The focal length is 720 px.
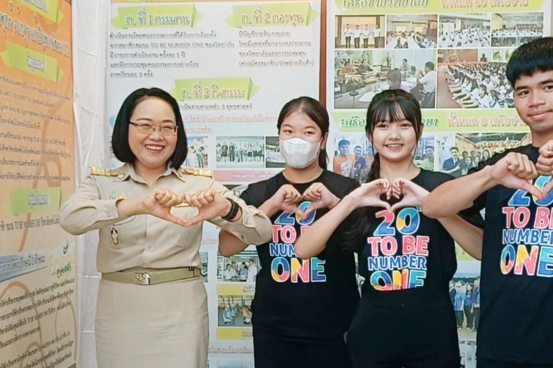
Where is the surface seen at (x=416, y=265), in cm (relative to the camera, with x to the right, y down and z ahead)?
(44, 25, 222)

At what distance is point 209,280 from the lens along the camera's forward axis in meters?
3.82

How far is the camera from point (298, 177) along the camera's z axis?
252 cm

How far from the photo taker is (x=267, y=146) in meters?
3.79

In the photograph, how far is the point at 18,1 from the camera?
9.39ft

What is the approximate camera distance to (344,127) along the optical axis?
3754mm

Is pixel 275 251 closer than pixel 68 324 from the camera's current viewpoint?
Yes

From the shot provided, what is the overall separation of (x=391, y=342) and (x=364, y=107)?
5.94 feet

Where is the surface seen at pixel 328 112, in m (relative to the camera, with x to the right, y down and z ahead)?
(0.27, -0.36, 3.70)

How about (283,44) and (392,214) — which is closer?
(392,214)

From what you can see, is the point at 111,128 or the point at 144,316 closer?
the point at 144,316

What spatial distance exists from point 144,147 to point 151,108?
124 millimetres

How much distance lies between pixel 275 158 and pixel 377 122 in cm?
152

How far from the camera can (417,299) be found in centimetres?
219

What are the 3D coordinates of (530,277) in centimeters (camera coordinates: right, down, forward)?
(73, 27, 202)

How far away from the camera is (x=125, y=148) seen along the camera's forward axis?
2.38 metres

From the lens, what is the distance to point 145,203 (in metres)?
2.11

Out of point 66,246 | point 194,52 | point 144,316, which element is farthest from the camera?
point 194,52

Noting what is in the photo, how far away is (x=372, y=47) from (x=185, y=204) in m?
1.92

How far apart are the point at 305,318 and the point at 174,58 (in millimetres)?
1909

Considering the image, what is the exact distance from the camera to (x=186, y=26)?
12.5ft

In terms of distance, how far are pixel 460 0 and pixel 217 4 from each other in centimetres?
124

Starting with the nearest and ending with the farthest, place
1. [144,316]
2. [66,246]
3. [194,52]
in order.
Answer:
1. [144,316]
2. [66,246]
3. [194,52]
